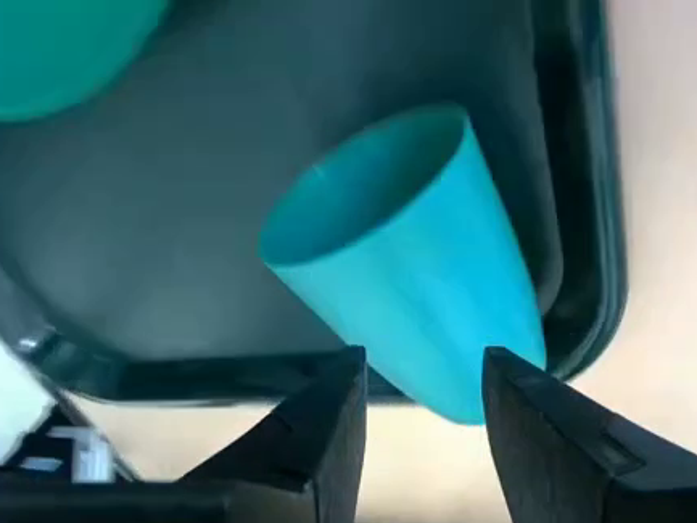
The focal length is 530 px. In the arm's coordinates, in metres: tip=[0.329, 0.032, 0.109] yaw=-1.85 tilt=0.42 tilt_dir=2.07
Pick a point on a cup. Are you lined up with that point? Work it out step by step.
Cup: at (419, 247)
Spot straight below the gripper: (487, 222)
Error right in the image ≈ -0.016 m
Error up in the image ≈ -0.002 m
Image right, in the arm's axes = (cos(yaw), sin(yaw)) = (cos(-1.85), sin(-1.85)) = (-0.276, -0.961)
Image up, in the arm's axes = (-sin(yaw), cos(yaw)) = (0.961, -0.276)
Move = error right × image right + error up × image up = -0.016 × (-0.276, -0.961) + (-0.002) × (0.961, -0.276) = (0.002, 0.016) m
New position = tip + move = (0.329, 0.032) + (0.002, 0.016) = (0.331, 0.048) m
Length of the move = √(0.002² + 0.016²) = 0.016 m
Lined up (within 0.02 m)? 0.016 < 0.02, so yes
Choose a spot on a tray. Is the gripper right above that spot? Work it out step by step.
Tray: at (76, 232)
Spot straight below the gripper: (487, 222)
Error right in the image ≈ -0.215 m
Error up in the image ≈ -0.063 m
Image right, in the arm's axes = (cos(yaw), sin(yaw)) = (cos(-1.85), sin(-1.85)) = (-0.276, -0.961)
Image up, in the arm's axes = (-sin(yaw), cos(yaw)) = (0.961, -0.276)
Move = error right × image right + error up × image up = -0.215 × (-0.276, -0.961) + (-0.063) × (0.961, -0.276) = (-0.001, 0.224) m
New position = tip + move = (0.329, 0.032) + (-0.001, 0.224) = (0.328, 0.256) m
Length of the move = √((-0.001)² + 0.224²) = 0.224 m
Lined up (within 0.02 m)? 0.224 ≥ 0.02, so no
